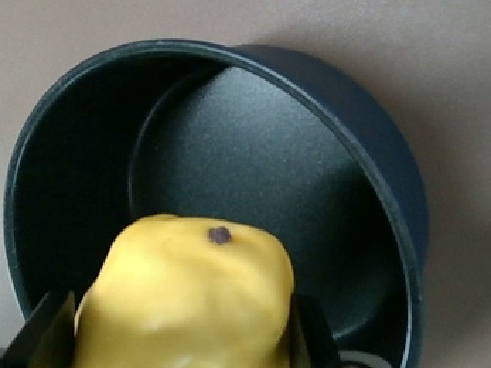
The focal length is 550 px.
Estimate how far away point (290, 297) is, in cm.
14.8
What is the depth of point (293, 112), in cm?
24.6
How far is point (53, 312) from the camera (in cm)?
14.1
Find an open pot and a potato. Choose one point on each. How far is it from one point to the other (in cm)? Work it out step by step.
Open pot: pixel (231, 174), depth ≈ 26.3 cm
Potato: pixel (176, 344), depth ≈ 13.6 cm
Offset in the image plane ≈ 3.4 cm
Depth offset = 26.3 - 13.6 = 12.7 cm
Total distance = sqrt(offset in the image plane^2 + depth offset^2) = sqrt(3.4^2 + 12.7^2) = 13.1 cm
